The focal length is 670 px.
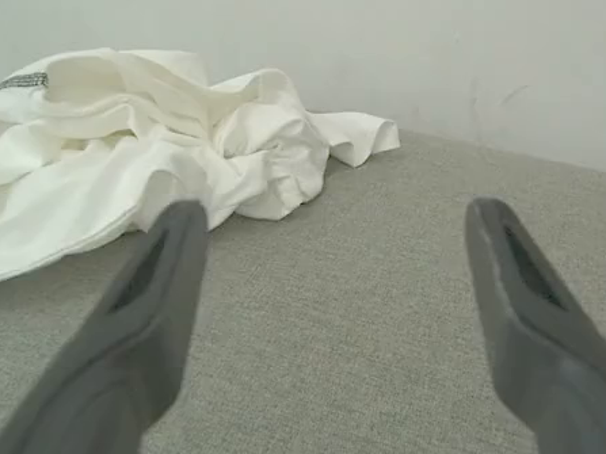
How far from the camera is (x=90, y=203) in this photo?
0.34 m

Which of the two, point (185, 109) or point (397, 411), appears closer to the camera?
point (397, 411)

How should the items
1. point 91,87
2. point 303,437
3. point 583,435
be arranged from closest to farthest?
point 583,435, point 303,437, point 91,87

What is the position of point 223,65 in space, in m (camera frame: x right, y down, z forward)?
(-0.089, -0.177, 0.736)

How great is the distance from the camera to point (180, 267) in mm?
94

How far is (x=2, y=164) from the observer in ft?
1.26

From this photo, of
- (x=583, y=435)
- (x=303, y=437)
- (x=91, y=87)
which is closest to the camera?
(x=583, y=435)

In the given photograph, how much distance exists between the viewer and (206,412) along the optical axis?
288 mm

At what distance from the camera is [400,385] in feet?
0.96

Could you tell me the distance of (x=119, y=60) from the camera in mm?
380

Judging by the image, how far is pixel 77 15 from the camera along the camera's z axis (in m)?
0.78

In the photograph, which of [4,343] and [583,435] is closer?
[583,435]

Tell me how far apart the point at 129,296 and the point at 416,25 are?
22.92 inches

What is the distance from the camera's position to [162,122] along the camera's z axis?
39.5 cm

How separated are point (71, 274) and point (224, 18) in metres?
0.42

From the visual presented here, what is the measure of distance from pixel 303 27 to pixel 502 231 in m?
0.61

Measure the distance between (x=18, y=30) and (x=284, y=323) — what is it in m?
0.68

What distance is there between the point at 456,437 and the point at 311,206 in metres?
0.18

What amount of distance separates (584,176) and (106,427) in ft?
1.50

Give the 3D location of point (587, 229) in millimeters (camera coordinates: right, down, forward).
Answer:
(169, 3, 393)

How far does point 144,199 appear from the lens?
0.34 metres

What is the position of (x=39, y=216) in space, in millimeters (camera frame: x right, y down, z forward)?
(-130, -6, 350)

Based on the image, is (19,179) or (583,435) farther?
(19,179)
